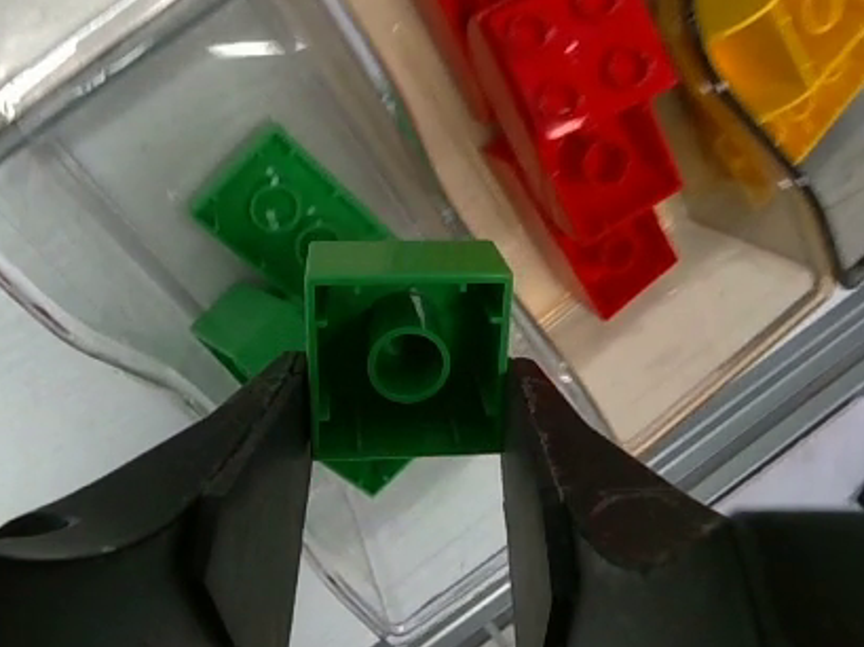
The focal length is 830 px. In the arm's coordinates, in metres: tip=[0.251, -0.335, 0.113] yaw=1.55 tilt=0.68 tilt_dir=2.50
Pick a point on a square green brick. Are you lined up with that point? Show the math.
Square green brick: at (250, 326)
Where the gripper would land if lowered vertically: (408, 376)
Gap right in the image ~ -0.014 m
Gap up in the image ~ -0.015 m (as if seen from straight overhead; perspective puts the point's pixel above the landing spot)
Image right, in the arm's axes = (cos(yaw), sin(yaw)) = (cos(1.55), sin(1.55)) = (0.021, 1.000)
Image up, in the arm's axes = (-sin(yaw), cos(yaw)) = (-1.000, 0.021)
Move = gap right * image right + gap up * image up = -0.014 * (0.021, 1.000) + (-0.015) * (-1.000, 0.021) = (0.015, -0.014) m
New position = tip + move = (0.251, -0.335) + (0.015, -0.014) = (0.266, -0.349) m
Length of the move = sqrt(0.015**2 + (-0.014)**2) = 0.021 m
Lined up (within 0.02 m)? 0.021 >= 0.02, so no
